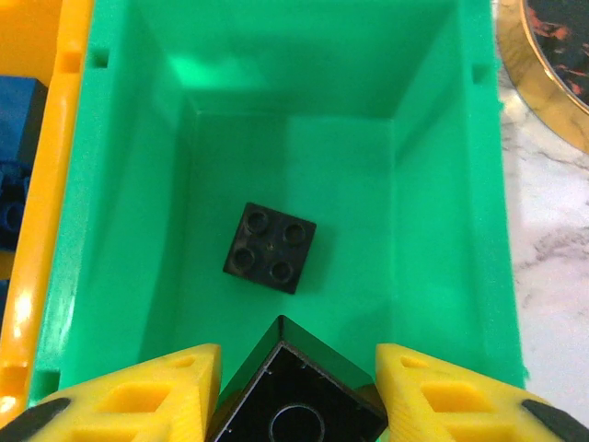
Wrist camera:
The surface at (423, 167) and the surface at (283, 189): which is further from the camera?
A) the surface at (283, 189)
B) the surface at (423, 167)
A) the surface at (283, 189)
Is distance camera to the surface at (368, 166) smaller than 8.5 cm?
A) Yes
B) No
B) No
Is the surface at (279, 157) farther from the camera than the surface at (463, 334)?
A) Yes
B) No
A) Yes
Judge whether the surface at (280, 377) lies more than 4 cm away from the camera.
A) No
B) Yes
B) Yes
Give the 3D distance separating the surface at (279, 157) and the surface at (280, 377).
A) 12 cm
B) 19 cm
A) 12 cm
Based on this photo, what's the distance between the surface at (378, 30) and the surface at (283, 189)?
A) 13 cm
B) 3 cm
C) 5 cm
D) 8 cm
D) 8 cm
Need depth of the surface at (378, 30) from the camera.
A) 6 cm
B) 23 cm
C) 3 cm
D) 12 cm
D) 12 cm
